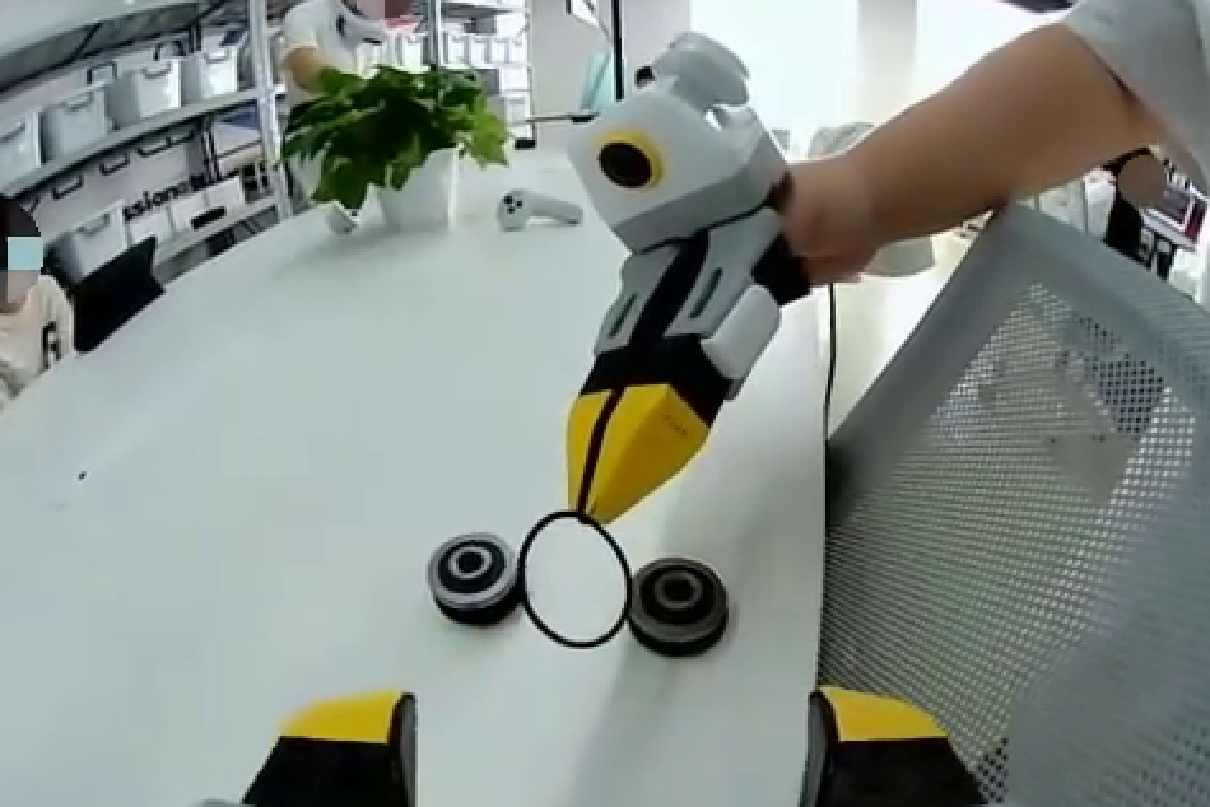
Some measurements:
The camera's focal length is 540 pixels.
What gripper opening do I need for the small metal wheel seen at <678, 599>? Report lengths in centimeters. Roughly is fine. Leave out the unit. 4
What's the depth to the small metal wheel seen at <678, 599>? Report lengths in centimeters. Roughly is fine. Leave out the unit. 21
